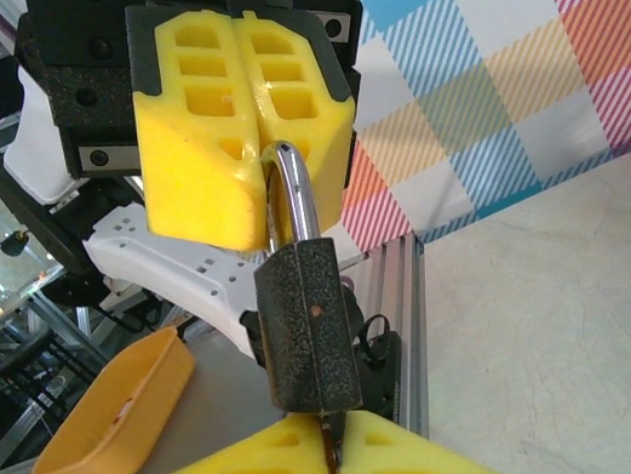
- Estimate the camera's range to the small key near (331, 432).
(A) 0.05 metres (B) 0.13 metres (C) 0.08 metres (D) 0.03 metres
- (C)
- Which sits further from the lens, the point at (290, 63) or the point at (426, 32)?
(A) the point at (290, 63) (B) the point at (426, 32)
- (B)
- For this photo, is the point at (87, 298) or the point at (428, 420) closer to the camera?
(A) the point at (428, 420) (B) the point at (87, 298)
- (A)
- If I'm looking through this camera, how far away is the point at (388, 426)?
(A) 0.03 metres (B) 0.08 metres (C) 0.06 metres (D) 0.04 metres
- (B)
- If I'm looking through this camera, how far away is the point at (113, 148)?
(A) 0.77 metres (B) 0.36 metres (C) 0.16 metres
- (C)
